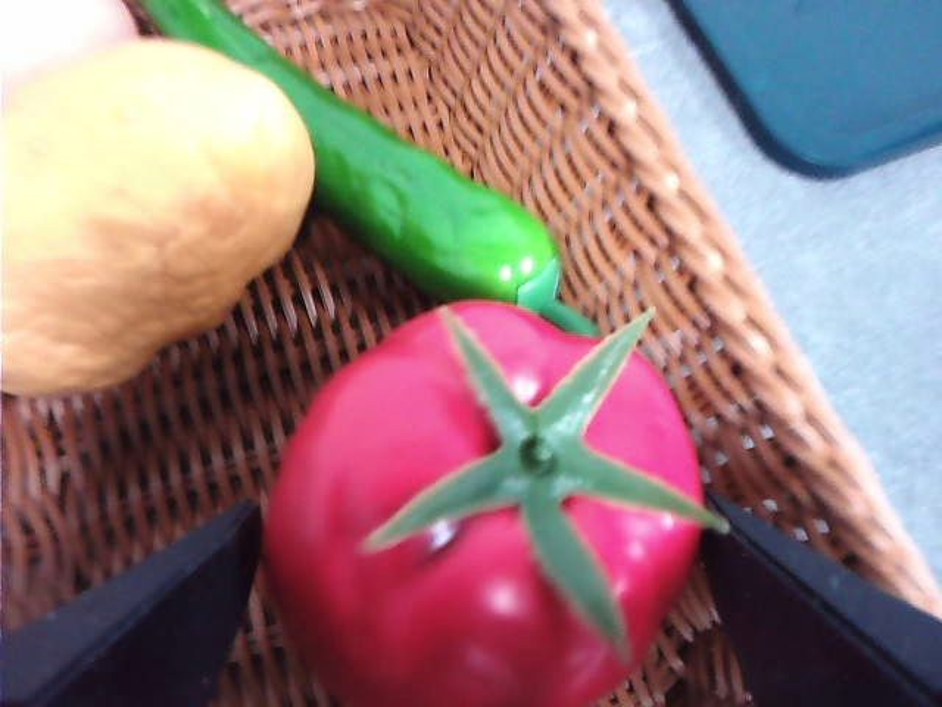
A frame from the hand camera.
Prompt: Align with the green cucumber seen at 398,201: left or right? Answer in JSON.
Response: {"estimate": "left"}

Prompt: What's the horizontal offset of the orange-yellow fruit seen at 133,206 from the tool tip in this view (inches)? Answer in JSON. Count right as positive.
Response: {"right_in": -2.9}

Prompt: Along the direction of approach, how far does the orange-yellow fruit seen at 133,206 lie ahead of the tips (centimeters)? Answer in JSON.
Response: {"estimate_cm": 3.6}

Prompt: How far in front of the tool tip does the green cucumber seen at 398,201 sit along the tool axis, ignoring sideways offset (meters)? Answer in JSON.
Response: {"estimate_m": 0.073}

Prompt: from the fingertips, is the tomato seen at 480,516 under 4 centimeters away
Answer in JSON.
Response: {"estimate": true}

